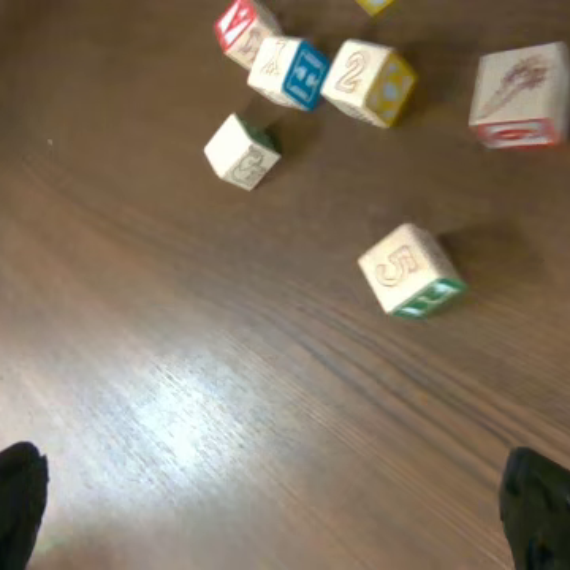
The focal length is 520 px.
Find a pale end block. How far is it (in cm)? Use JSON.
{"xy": [407, 268], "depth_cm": 22.5}
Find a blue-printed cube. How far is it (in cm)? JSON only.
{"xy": [287, 76], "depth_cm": 29.4}
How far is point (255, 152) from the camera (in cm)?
31.3
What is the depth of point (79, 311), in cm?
45.6
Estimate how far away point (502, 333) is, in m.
0.22
